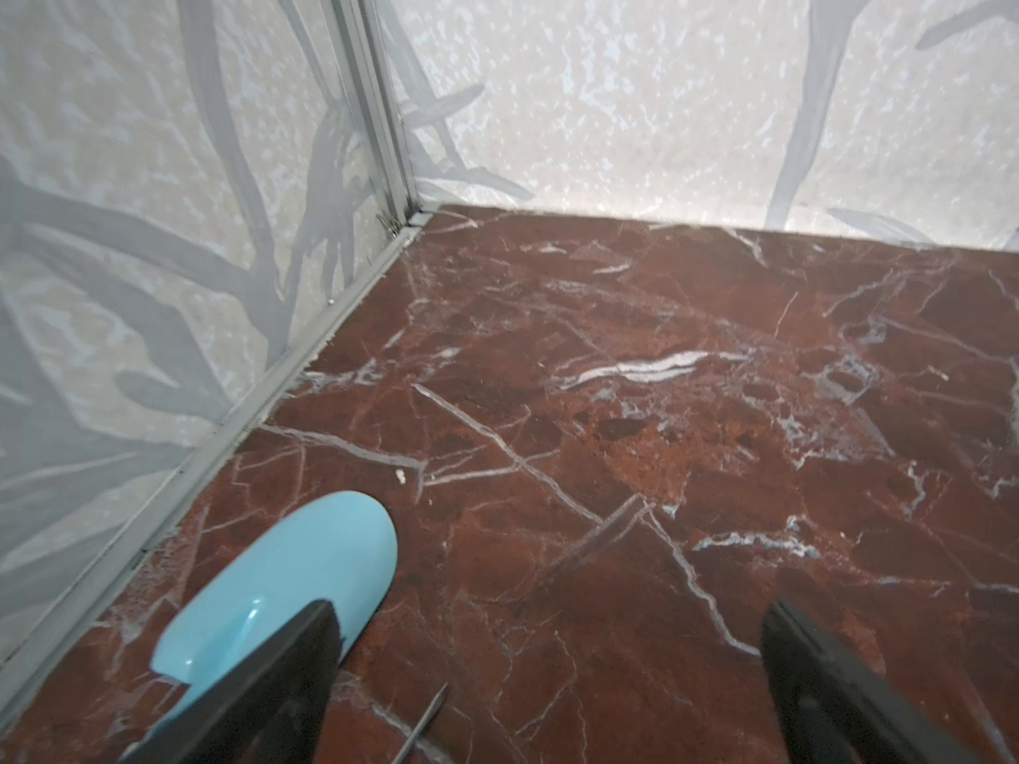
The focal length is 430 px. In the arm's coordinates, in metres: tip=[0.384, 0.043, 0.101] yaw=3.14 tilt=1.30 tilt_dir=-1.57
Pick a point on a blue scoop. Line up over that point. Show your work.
Blue scoop: at (284, 582)
Where the gripper would land: (556, 717)
Offset right in the image ~ -0.110 m
Offset up in the image ~ 0.042 m
Image right, in the arm's axes = (cos(yaw), sin(yaw)) = (cos(3.14), sin(3.14)) = (-1.000, 0.002)
Image up, in the arm's axes = (-sin(yaw), cos(yaw)) = (-0.002, -1.000)
Move = offset right * image right + offset up * image up = -0.110 * (-1.000, 0.002) + 0.042 * (-0.002, -1.000) = (0.110, -0.042) m
New position = tip + move = (0.384, 0.043) + (0.110, -0.042) = (0.494, 0.001) m
Distance to move = sqrt(0.110**2 + (-0.042)**2) = 0.118 m
Lined up already (within 0.02 m)? 0.118 >= 0.02, so no
